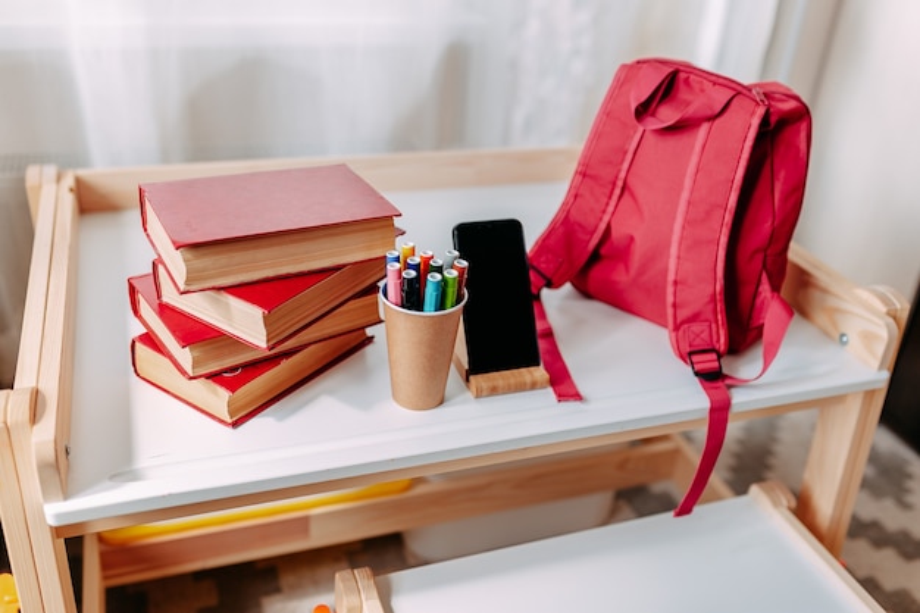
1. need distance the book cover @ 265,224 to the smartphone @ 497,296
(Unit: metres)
around 0.23 m
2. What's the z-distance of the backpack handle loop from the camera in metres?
around 1.27 m
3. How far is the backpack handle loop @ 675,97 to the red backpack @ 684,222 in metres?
around 0.13 m
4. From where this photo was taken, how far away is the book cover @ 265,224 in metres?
around 1.09 m
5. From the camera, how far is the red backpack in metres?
around 1.22 m
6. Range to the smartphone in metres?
around 1.18 m
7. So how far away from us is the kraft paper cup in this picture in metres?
around 1.11 m
